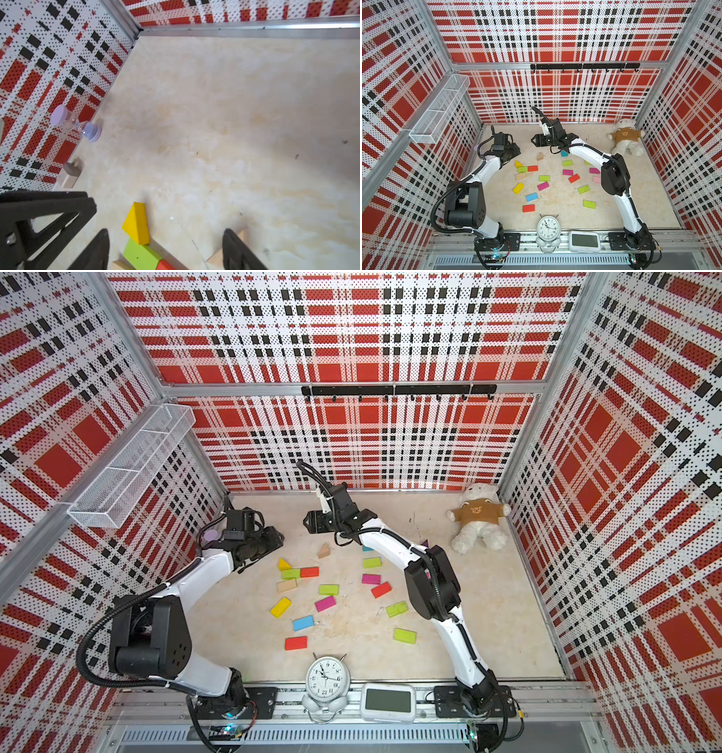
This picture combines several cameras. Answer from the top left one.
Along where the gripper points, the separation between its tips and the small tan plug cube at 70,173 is 26cm.
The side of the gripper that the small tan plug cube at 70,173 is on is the left.
